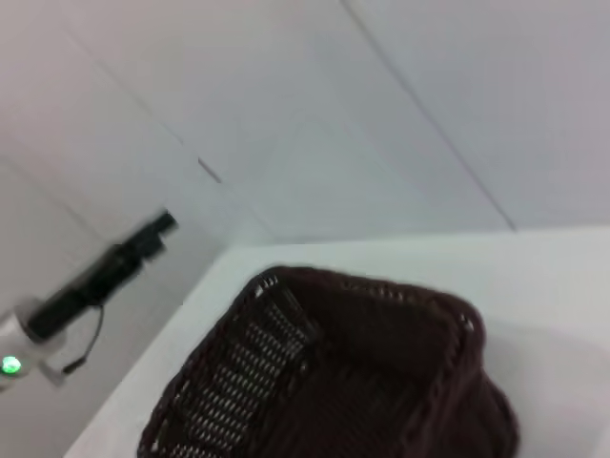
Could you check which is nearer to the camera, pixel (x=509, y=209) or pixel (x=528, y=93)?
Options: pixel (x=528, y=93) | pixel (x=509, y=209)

pixel (x=528, y=93)

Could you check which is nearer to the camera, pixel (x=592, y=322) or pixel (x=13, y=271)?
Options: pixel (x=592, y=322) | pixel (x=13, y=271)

pixel (x=592, y=322)

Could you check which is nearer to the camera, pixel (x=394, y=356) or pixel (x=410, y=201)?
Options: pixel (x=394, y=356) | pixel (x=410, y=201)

pixel (x=394, y=356)

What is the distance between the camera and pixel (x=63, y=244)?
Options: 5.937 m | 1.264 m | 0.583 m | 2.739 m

1.264 m

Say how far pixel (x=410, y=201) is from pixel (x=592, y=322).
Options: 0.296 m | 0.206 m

0.206 m

